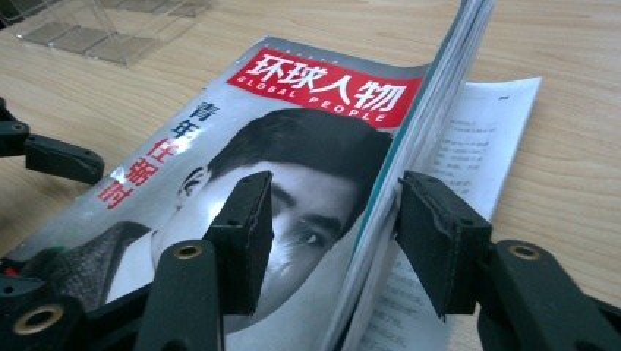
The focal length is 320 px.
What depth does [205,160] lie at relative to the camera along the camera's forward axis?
0.640 ft

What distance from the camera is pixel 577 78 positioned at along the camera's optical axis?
192 millimetres

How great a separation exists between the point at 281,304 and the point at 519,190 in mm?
123

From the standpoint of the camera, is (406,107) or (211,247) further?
(406,107)

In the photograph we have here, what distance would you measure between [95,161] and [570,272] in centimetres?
24.6

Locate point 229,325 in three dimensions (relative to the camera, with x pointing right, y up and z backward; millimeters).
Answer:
(-33, -61, -128)

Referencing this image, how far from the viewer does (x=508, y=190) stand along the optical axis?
15.3cm

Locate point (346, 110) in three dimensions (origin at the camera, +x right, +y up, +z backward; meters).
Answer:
(0.023, 0.041, -0.203)

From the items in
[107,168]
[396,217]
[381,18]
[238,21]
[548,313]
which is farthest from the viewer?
[238,21]

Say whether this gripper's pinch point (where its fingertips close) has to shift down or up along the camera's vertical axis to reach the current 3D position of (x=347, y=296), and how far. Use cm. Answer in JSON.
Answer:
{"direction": "down", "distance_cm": 2.9}

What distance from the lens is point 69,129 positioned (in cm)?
25.5

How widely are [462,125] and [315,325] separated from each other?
0.132 meters

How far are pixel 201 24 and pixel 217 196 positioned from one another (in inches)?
10.04

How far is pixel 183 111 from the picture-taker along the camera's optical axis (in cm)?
22.7

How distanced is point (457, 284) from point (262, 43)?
0.814ft

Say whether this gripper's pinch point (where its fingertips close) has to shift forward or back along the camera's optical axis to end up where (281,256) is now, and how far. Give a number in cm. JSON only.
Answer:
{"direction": "forward", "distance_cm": 3.1}

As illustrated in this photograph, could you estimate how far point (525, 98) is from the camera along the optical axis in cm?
17.6

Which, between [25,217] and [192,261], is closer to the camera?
[192,261]

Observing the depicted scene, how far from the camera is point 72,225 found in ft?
0.587

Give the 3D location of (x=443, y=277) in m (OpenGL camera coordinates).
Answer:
(0.031, -0.024, -0.073)

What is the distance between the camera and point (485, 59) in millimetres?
220

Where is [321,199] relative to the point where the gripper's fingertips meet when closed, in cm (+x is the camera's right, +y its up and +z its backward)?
(-0.3, -0.6, -4.8)

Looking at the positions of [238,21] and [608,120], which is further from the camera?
[238,21]

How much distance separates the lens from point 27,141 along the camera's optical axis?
0.181 meters

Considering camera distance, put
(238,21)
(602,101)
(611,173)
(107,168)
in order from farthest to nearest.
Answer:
(238,21) → (107,168) → (602,101) → (611,173)

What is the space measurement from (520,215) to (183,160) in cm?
18.5

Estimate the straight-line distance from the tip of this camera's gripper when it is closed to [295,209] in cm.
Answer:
5.0
